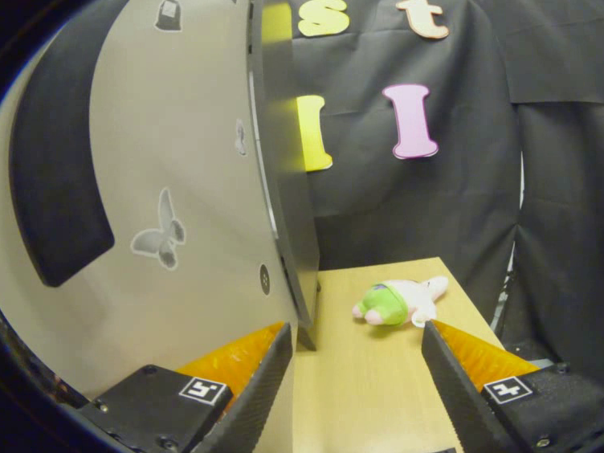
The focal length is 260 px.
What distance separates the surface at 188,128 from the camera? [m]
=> I'd say 0.179 m.
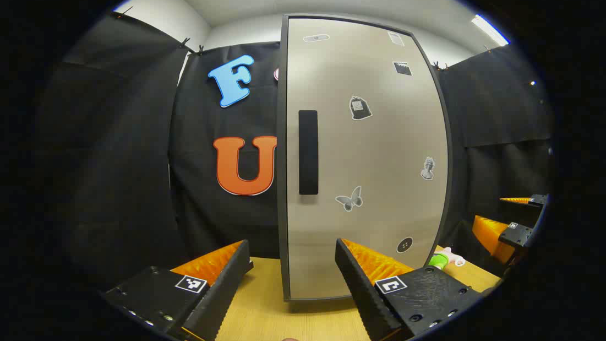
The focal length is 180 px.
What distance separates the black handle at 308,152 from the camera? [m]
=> I'd say 0.251 m.
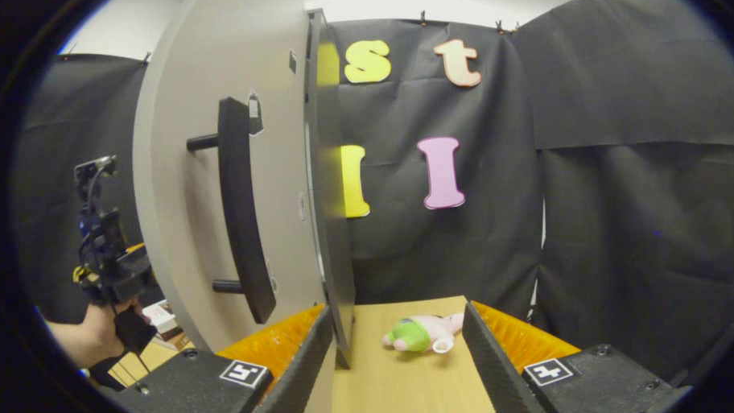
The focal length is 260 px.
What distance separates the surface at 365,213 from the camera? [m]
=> I'd say 0.943 m.
